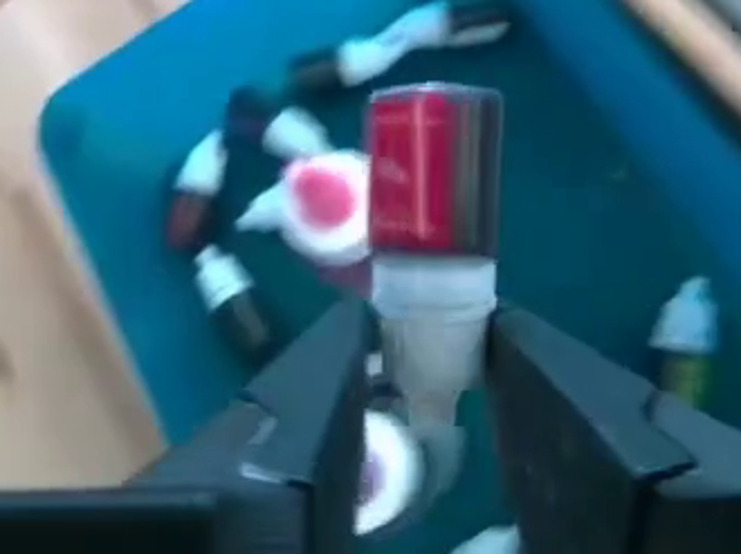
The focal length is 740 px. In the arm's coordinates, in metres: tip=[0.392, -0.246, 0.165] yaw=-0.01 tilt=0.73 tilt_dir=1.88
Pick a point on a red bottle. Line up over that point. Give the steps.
Red bottle: at (432, 173)
Going straight down, the gripper lands at: (443, 342)
Gap right in the picture ≈ 0.003 m
Gap up in the picture ≈ 0.018 m
Picture right, in the arm's axes = (cos(yaw), sin(yaw)) = (cos(-0.01), sin(-0.01)) = (1.000, -0.010)
Picture up, in the arm's axes = (-sin(yaw), cos(yaw)) = (0.010, 1.000)
Move = gap right × picture right + gap up × picture up = 0.003 × (1.000, -0.010) + 0.018 × (0.010, 1.000) = (0.003, 0.018) m
Target = tip + move = (0.392, -0.246) + (0.003, 0.018) = (0.395, -0.228) m
Length of the move = √(0.003² + 0.018²) = 0.018 m
Lined up to begin with (within 0.02 m)? 0.018 < 0.02, so yes
